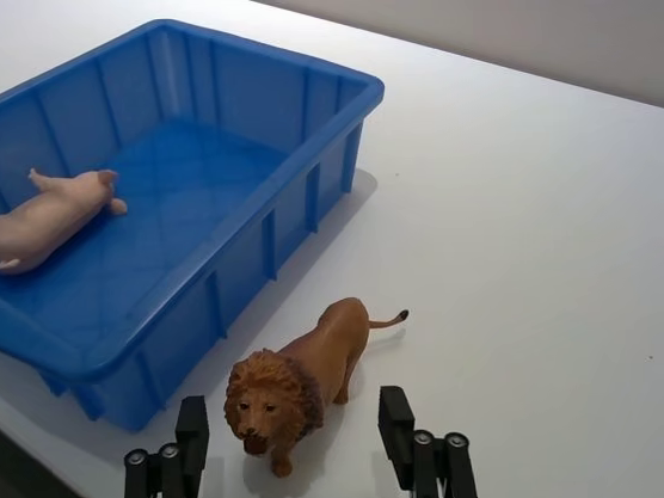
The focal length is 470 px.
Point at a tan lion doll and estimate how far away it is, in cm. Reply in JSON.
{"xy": [301, 369], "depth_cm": 16.1}
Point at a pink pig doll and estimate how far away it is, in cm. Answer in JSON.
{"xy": [43, 220], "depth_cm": 25.1}
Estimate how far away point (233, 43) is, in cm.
30.9
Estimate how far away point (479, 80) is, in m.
0.426
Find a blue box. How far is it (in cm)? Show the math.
Pixel: (282, 227)
Opposite edges: (23, 83), (262, 287)
Span in the image = √((262 - 23)² + (287 - 83)²) = 314 px
Real span ≈ 17.7 cm
Distance from the camera = focal length × real span / span in the image = 470 × 17.7 / 314 = 26.5 cm
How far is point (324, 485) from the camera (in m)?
0.195
